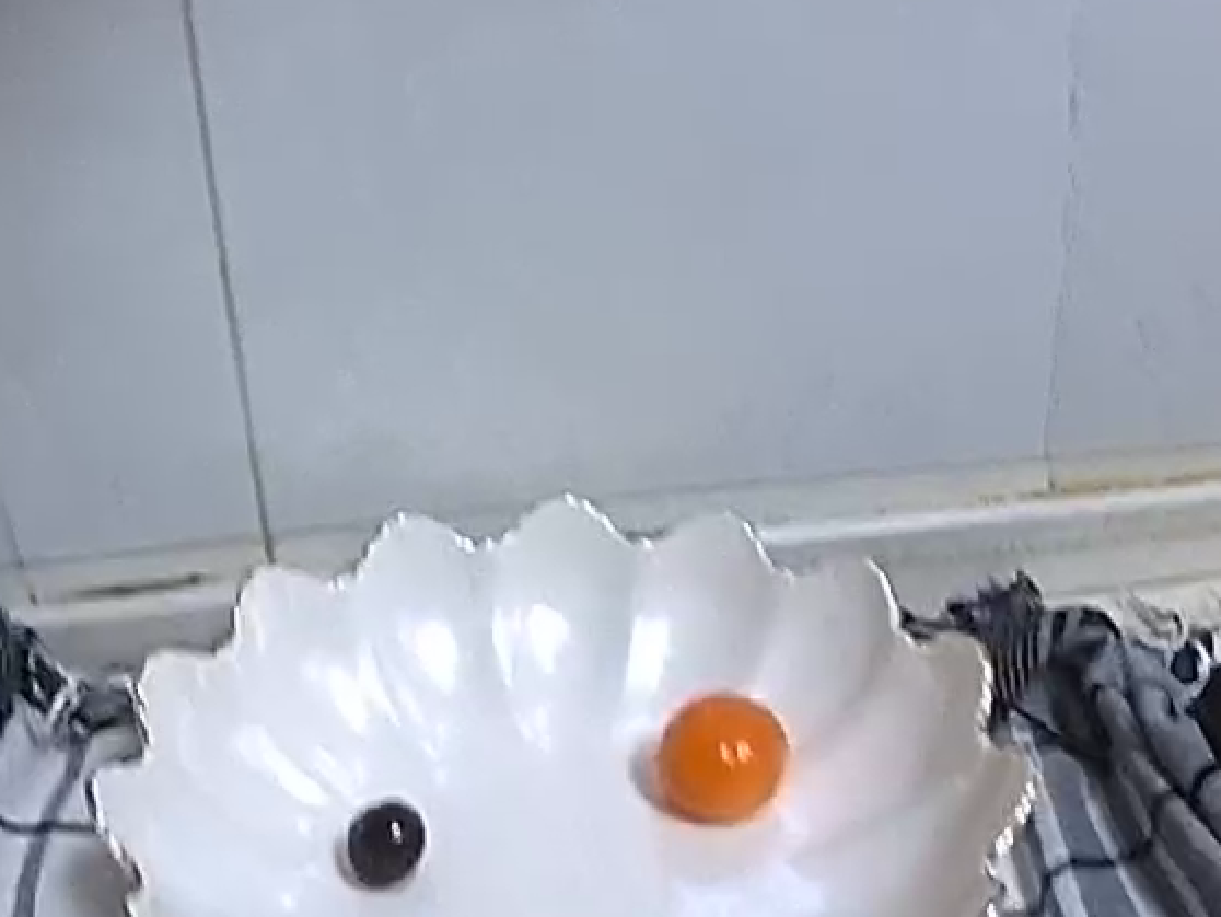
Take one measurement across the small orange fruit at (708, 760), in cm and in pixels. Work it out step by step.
Physical size: about 4.7 cm
Opposite edges: (653, 760), (791, 760)
Size in pixels = 791 - 653 = 138 px
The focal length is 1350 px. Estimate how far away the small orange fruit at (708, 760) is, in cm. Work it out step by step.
Depth = focal length * physical size / size in pixels = 1350 * 4.7 / 138 = 46.0 cm
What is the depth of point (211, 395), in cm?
51.4
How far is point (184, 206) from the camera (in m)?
0.474
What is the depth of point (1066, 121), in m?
0.474
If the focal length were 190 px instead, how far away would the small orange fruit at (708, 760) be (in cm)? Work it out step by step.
Depth = focal length * physical size / size in pixels = 190 * 4.7 / 138 = 6.5 cm
